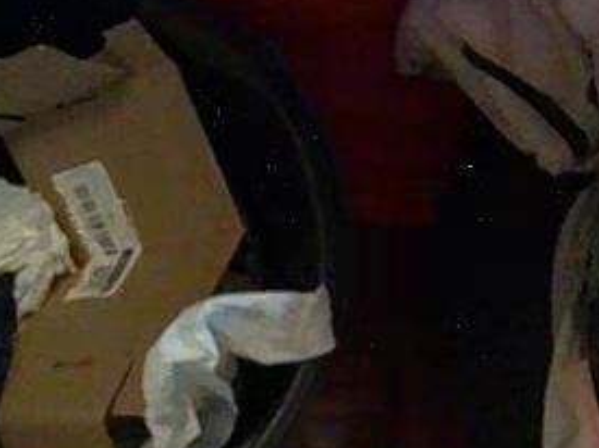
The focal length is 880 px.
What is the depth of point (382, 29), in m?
0.44
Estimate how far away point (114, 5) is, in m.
0.41
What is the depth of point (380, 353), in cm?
63.7
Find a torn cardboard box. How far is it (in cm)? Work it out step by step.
Pixel: (103, 133)
Edge pixels: (75, 59), (133, 413)
Span in the image = √((133 − 75)² + (413 − 59)²) = 359 px
Actual span ≈ 17.5 cm
Depth = focal length × actual span / span in the image = 880 × 17.5 / 359 = 42.9 cm
